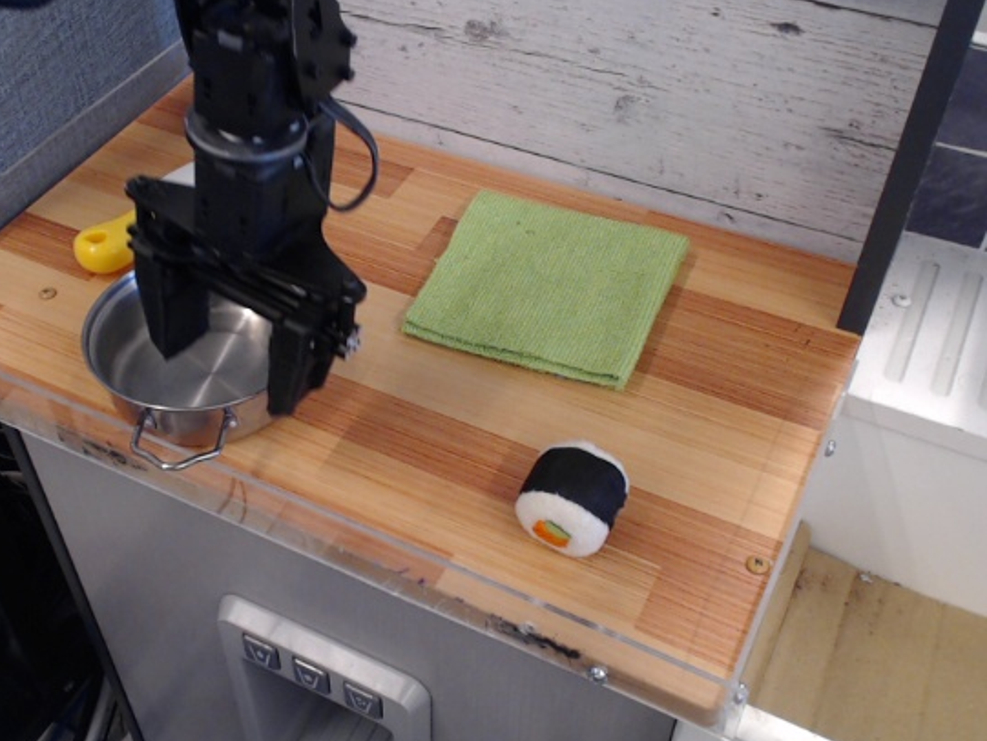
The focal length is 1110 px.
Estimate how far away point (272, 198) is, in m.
0.379
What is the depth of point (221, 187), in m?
0.376
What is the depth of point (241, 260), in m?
0.389
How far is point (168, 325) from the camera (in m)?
0.432
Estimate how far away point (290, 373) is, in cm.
40.1
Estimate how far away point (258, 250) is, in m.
0.386
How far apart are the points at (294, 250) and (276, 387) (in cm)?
5.2
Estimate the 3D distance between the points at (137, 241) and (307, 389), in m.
0.085
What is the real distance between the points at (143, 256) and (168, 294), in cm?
1.8
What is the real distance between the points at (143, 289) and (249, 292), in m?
0.046
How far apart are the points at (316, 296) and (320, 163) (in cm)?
4.8
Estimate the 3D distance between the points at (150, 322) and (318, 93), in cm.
12.2
